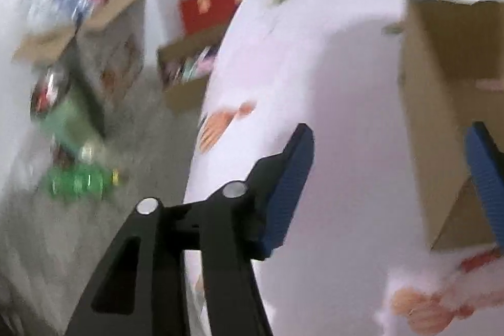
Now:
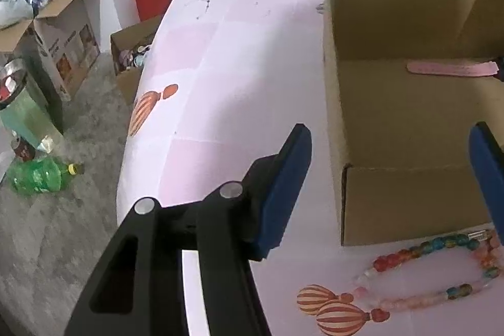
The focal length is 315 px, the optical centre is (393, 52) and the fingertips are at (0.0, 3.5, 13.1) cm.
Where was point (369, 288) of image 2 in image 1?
[456, 288]
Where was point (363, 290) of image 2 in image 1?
[450, 290]
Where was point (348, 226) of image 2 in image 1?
[443, 232]
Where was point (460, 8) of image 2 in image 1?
out of view
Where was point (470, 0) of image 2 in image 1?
out of view
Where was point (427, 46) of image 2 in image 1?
[495, 66]
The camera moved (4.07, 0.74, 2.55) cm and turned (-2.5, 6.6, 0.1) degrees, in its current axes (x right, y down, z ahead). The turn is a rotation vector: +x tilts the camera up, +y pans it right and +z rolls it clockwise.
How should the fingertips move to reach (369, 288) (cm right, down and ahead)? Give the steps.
Same point in image 1: (456, 288)
Lens distortion: too large to triangulate
Estimated depth ~ 16.5 cm
Right of the camera ~ -1.6 cm
Down from the camera ~ 15.7 cm
Offset = (right, down, depth) - fingertips = (-1.6, 15.7, 16.5) - (0.0, 3.5, 13.1) = (-1.6, 12.2, 3.4) cm
Would the fingertips close on that exact spot? no
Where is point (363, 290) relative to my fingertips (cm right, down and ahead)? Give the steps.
Same point in image 1: (450, 290)
Lens distortion: too large to triangulate
Estimated depth ~ 16.3 cm
Right of the camera ~ -2.0 cm
Down from the camera ~ 15.7 cm
Offset = (right, down, depth) - fingertips = (-2.0, 15.7, 16.3) - (0.0, 3.5, 13.1) = (-2.0, 12.2, 3.2) cm
Would the fingertips close on that exact spot? no
